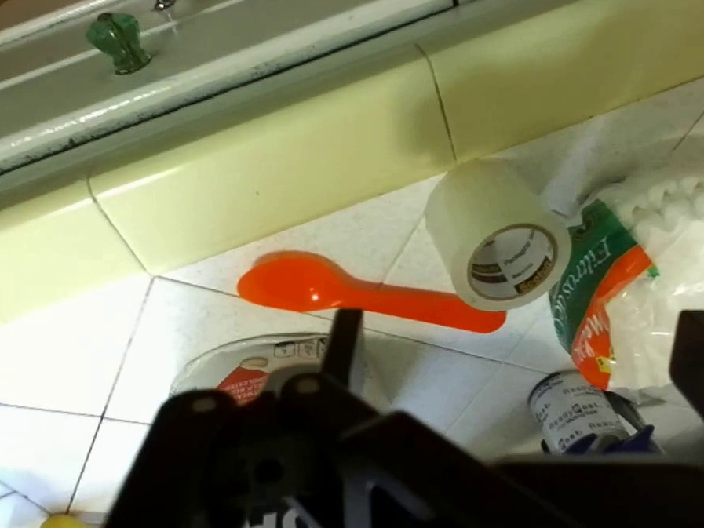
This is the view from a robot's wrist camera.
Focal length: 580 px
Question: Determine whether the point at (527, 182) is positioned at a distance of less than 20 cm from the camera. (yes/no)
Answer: No.

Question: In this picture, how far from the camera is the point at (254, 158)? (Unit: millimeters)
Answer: 255 mm.

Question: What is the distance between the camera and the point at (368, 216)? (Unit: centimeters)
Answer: 28.6 cm.

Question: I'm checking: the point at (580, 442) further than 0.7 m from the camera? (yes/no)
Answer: No.

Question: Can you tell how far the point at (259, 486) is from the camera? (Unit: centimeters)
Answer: 11.6 cm.

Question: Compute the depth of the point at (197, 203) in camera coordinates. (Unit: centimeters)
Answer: 26.4 cm.

